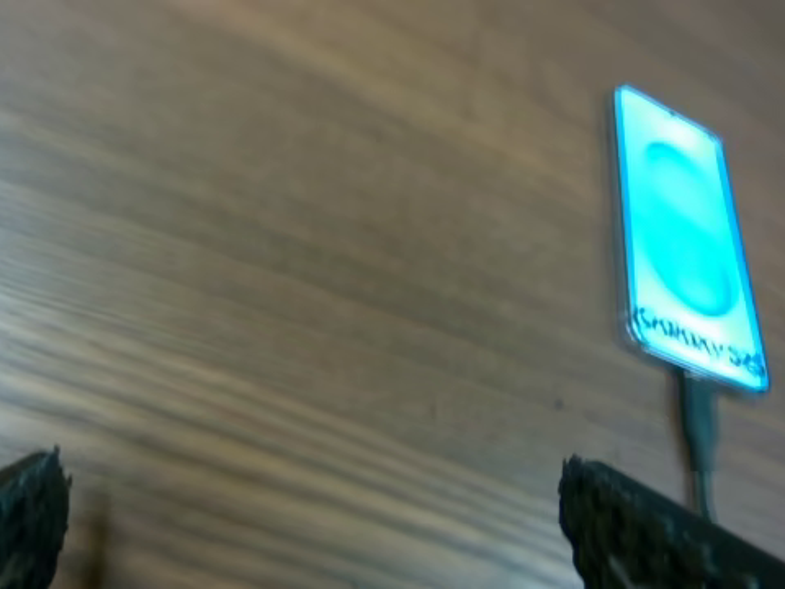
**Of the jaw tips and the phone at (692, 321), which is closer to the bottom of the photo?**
the jaw tips

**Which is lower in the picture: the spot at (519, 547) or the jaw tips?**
the spot at (519, 547)

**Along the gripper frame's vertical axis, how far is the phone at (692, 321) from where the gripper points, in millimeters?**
29 down

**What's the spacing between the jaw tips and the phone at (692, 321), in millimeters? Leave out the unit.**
189

